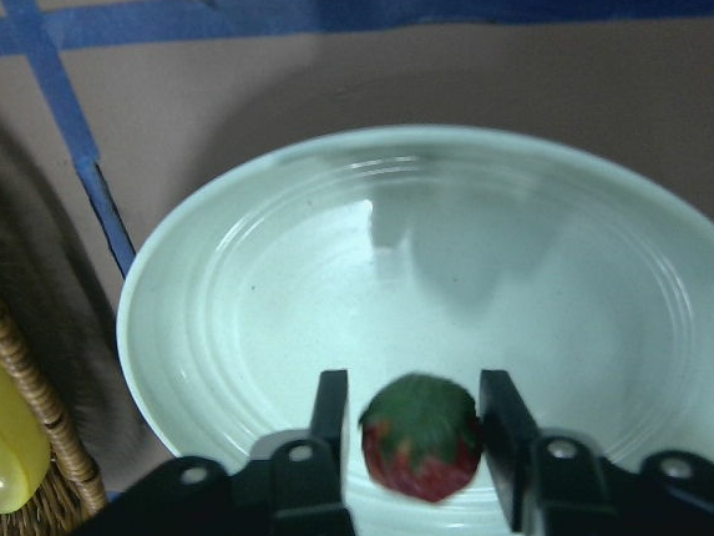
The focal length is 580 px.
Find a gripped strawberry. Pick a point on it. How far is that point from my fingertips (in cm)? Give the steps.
Where the fingertips would meet: at (415, 402), depth ≈ 15.9 cm
Gripped strawberry: at (420, 424), depth ≈ 13.4 cm
Ahead = object depth - fingertip depth = 13.4 - 15.9 = -2.5 cm
Right of the fingertips ≈ -0.1 cm
Down from the fingertips ≈ -0.1 cm
Distance = sqrt(ahead^2 + right^2 + down^2) = sqrt((-2.5)^2 + (-0.1)^2 + (-0.1)^2) = 2.5 cm
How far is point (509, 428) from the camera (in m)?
0.12
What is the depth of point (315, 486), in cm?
9.8
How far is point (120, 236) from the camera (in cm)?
18.6
